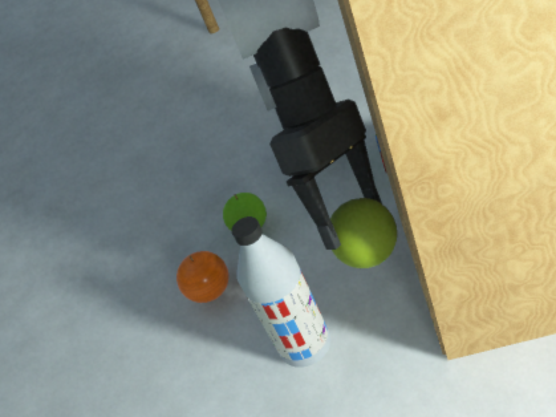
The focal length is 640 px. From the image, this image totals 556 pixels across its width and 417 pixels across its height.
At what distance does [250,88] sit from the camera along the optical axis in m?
1.31

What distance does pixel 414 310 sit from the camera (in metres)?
0.78

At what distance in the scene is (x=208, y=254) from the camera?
88.3cm

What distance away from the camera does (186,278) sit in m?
0.86

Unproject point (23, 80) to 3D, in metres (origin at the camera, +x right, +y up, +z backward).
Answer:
(-0.703, 0.353, -1.763)

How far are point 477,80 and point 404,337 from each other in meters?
0.37

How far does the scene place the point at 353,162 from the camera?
68.8 centimetres

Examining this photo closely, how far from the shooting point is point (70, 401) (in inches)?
33.56

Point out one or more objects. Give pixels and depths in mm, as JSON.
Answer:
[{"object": "bottle", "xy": [280, 295], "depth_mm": 687}]

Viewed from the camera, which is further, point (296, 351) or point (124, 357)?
point (124, 357)

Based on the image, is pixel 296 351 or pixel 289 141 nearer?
pixel 289 141

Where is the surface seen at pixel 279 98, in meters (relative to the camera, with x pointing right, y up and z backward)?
(0.001, 0.106, -0.620)

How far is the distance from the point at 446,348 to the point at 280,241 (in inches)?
12.76

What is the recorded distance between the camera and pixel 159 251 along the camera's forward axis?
40.22 inches

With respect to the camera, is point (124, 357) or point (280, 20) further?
point (124, 357)

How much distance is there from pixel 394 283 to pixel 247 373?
218 millimetres

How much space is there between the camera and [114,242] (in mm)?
1080

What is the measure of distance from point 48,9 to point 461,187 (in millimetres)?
1968
